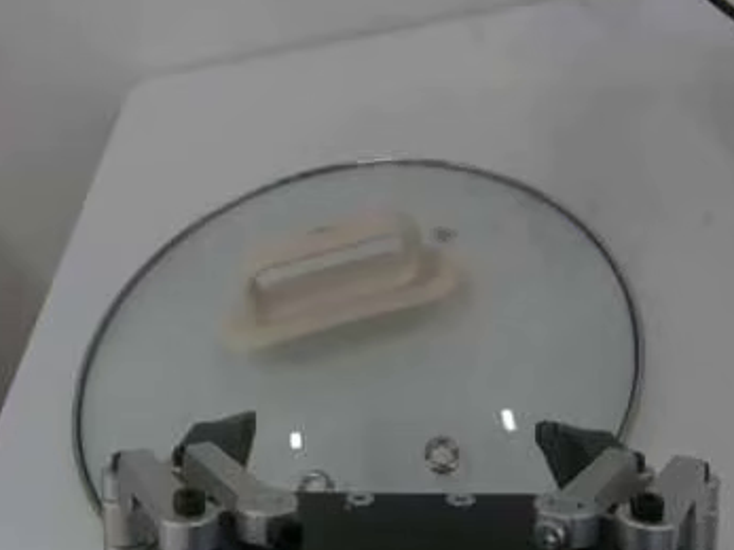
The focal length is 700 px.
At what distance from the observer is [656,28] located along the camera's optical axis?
0.529m

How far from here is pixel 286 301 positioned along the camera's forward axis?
32.3 cm

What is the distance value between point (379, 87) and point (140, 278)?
0.236 metres

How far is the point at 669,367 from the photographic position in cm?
31.7

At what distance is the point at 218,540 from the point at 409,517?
0.142 ft

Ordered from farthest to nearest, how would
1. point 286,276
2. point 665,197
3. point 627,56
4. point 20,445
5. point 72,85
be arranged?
point 72,85
point 627,56
point 665,197
point 20,445
point 286,276

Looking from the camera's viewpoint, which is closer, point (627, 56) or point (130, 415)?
point (130, 415)

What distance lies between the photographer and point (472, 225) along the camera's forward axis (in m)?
0.396

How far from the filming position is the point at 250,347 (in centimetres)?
32.2

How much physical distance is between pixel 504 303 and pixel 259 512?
0.221 meters

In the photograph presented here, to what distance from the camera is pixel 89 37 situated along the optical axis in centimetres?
58.0

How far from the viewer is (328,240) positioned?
0.309 meters

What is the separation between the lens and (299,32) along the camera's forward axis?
0.594 metres

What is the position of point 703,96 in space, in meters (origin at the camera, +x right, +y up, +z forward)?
(0.222, 0.118, 0.456)

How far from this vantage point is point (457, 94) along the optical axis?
50.6cm

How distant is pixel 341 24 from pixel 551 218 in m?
0.300

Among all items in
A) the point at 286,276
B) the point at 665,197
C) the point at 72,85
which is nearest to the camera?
the point at 286,276

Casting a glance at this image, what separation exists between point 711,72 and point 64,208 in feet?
1.919

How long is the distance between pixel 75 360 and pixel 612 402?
28.0cm

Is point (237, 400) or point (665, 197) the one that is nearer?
point (237, 400)

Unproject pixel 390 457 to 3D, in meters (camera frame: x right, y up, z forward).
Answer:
(0.010, -0.078, 0.298)

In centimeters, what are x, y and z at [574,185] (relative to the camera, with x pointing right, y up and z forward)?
(12.3, 5.4, 41.5)
